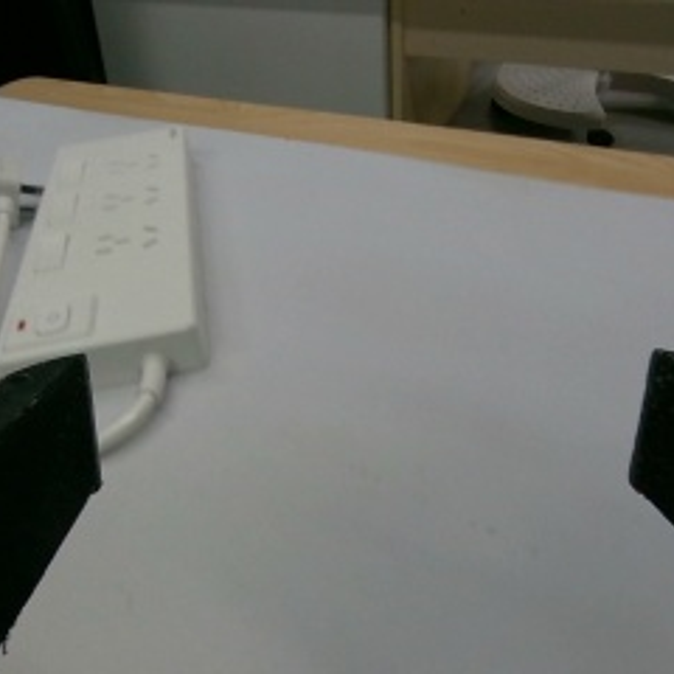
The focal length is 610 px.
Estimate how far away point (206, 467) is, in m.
0.229
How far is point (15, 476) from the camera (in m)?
0.074
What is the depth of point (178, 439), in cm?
24.0
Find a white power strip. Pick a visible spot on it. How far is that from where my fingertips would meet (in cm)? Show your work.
Where the fingertips would meet: pixel (359, 372), depth ≈ 11.2 cm
White power strip: pixel (108, 299), depth ≈ 27.2 cm
Ahead = object depth - fingertip depth = 27.2 - 11.2 = 16.0 cm
Right of the fingertips ≈ -9.9 cm
Down from the fingertips ≈ -2.3 cm
Straight-line distance = √(ahead² + right² + down²) = √(16.0² + (-9.9)² + (-2.3)²) = 19.0 cm
